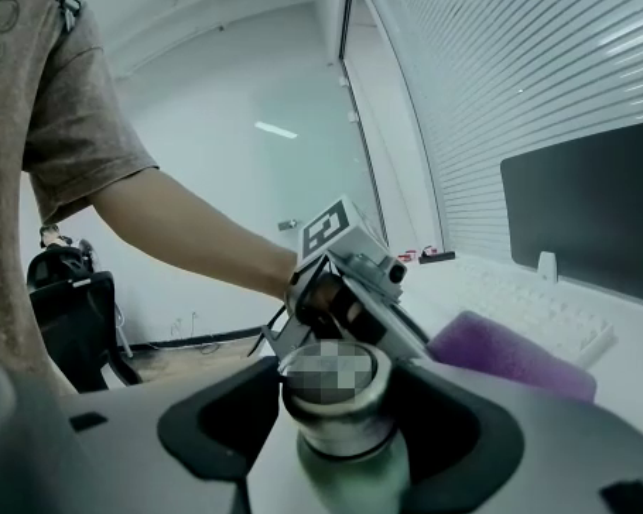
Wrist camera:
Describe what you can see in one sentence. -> A green bottle with a metal lid is between my gripper's jaws at a white desk with a monitor, a keyboard and a purple item, while a person's arm reaches in holding a device with a black and white marker on it.
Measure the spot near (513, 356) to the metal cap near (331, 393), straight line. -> 0.09 meters.
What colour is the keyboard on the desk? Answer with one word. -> White
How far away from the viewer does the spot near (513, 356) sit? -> 0.07 meters.
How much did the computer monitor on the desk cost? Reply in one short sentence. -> I can't tell the monitor's price from the picture.
